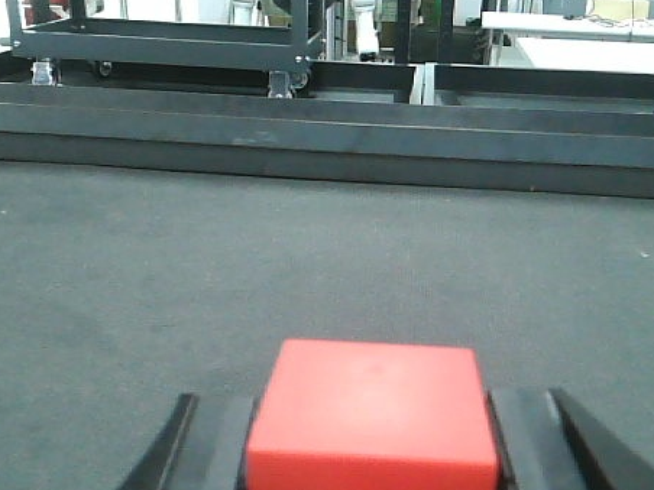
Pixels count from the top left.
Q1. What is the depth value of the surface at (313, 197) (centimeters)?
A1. 87.7 cm.

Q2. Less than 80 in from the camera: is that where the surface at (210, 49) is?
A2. Yes.

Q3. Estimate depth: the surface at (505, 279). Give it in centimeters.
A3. 68.0 cm.

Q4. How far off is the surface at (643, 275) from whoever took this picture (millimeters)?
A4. 689 mm.

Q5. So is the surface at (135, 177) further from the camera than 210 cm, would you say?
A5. No.

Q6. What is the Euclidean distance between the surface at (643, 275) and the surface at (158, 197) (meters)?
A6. 0.550 m.

